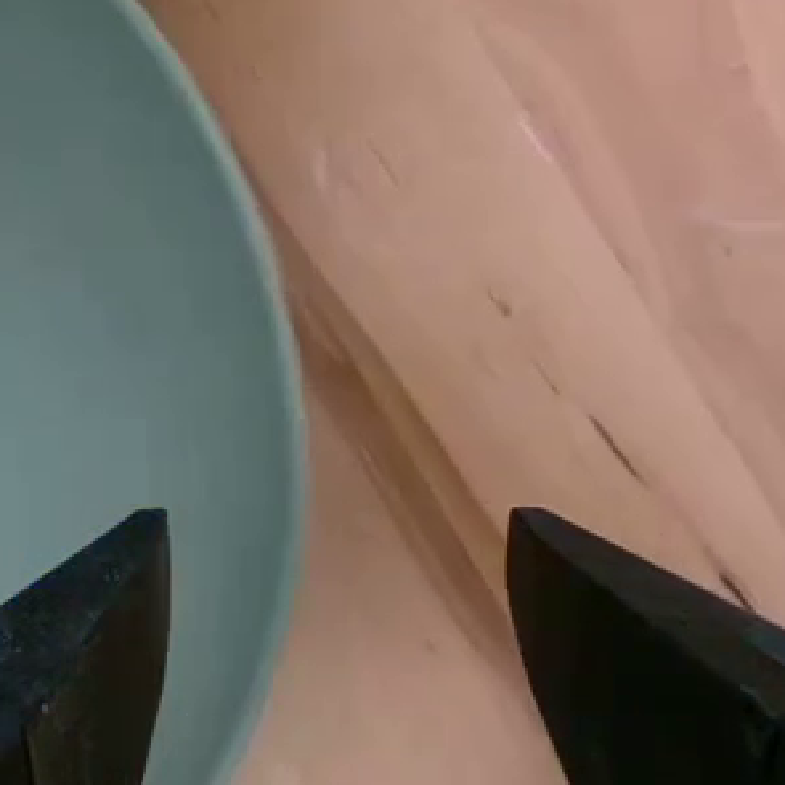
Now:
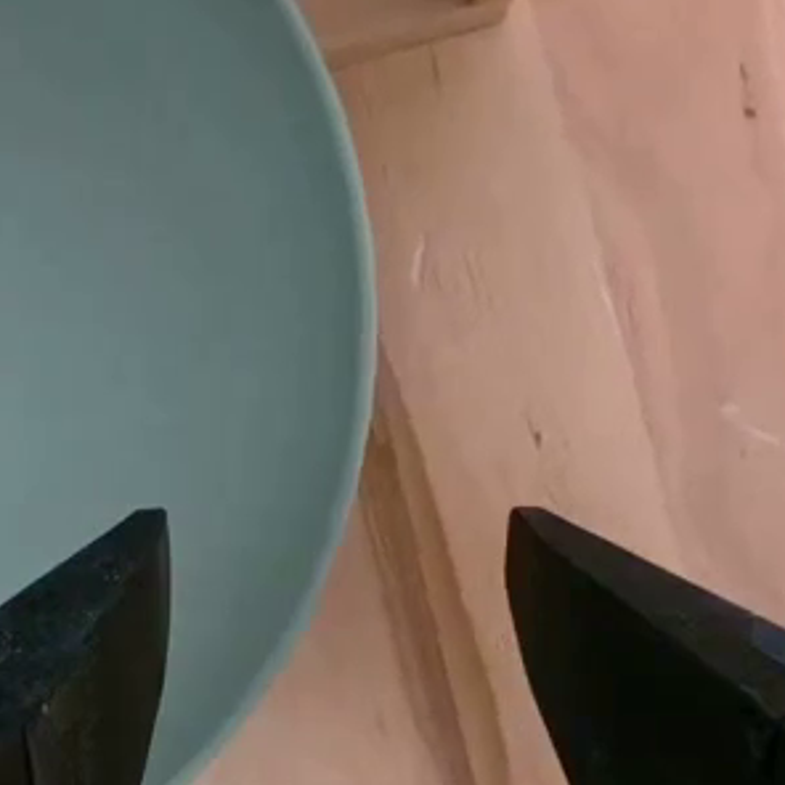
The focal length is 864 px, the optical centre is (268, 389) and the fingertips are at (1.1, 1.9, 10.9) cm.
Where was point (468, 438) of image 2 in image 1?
[432, 332]
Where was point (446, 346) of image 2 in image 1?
[378, 242]
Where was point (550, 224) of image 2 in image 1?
[445, 74]
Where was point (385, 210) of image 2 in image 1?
[269, 128]
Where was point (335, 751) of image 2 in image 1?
[391, 687]
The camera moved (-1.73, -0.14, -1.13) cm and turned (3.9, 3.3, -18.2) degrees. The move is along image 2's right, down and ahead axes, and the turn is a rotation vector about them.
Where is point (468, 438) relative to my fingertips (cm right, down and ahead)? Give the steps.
Match in image 1: (432, 332)
Lens distortion: small
With the camera's turn undone = (432, 332) rotated by (-3.9, -3.3, 18.2) degrees = (382, 436)
Parallax in x = 382 - 468 = -86 px
Pixels from centre = 382 - 268 = 114 px
Depth = (focal length * move right - pixels from centre * move ahead) / parallax = (864 * (-1.73) - 114 * (-1.13)) / (-86) = (-1494.72 - (-128.82)) / (-86) = -1365.9 / (-86) = 15.9 cm
Right of the camera = (x - centre x) * depth / focal length = (468 - 268) * 15.9 / 864 = 3.7 cm
Down from the camera = (y - centre y) * depth / focal length = (438 - 389) * 15.9 / 864 = 0.9 cm
From the fingertips = (right, down, depth) - fingertips = (3.7, 0.9, 15.9) - (1.1, 1.9, 10.9) = (2.6, -1.0, 5.0) cm
If I closed now, would that point be between the fingertips? no
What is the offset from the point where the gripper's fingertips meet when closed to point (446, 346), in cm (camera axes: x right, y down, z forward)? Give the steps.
Match in image 1: (378, 242)
Lens distortion: small
With the camera's turn undone = (378, 242) rotated by (-3.9, -3.3, 18.2) degrees = (358, 335)
Parallax in x = 358 - 446 = -88 px
Pixels from centre = 358 - 268 = 90 px
Depth = (focal length * move right - pixels from centre * move ahead) / parallax = (864 * (-1.73) - 90 * (-1.13)) / (-88) = (-1494.72 - (-101.7)) / (-88) = -1393.02 / (-88) = 15.8 cm
Right of the camera = (x - centre x) * depth / focal length = (446 - 268) * 15.8 / 864 = 3.3 cm
Down from the camera = (y - centre y) * depth / focal length = (346 - 389) * 15.8 / 864 = -0.8 cm
From the fingertips = (right, down, depth) - fingertips = (3.3, -0.8, 15.8) - (1.1, 1.9, 10.9) = (2.2, -2.7, 4.9) cm
If I closed now, would that point be between the fingertips? no
